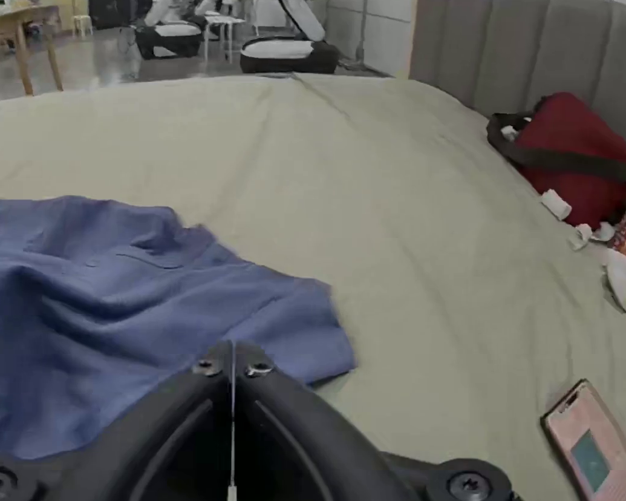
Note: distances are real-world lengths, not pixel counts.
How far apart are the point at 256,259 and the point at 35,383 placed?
0.709 ft

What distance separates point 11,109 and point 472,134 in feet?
3.656

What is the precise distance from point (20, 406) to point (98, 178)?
32.7 cm

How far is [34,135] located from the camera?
479mm

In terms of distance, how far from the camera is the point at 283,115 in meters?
0.627

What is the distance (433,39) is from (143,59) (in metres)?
3.416

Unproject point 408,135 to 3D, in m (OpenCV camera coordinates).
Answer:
(0.184, -0.204, 0.606)

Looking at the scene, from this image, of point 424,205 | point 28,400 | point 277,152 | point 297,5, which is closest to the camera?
point 28,400

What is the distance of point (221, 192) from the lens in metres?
0.399

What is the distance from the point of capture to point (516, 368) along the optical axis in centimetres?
25.9

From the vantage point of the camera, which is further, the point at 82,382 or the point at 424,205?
the point at 424,205

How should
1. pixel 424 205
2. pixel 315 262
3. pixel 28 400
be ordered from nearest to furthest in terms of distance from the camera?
pixel 28 400 → pixel 315 262 → pixel 424 205

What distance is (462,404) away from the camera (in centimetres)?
23.4

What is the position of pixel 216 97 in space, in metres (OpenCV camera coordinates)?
(-0.207, -0.338, 0.686)

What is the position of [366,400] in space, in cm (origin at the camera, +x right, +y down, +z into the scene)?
(4.1, 10.5, 23.0)

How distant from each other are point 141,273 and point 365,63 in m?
3.266

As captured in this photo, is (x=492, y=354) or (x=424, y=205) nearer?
(x=492, y=354)

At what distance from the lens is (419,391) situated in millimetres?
239

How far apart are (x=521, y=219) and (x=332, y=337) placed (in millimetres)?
342

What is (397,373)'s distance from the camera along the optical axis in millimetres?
249

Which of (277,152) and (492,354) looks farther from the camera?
(277,152)

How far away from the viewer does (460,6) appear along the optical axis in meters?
0.700

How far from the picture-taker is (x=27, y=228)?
0.277 m
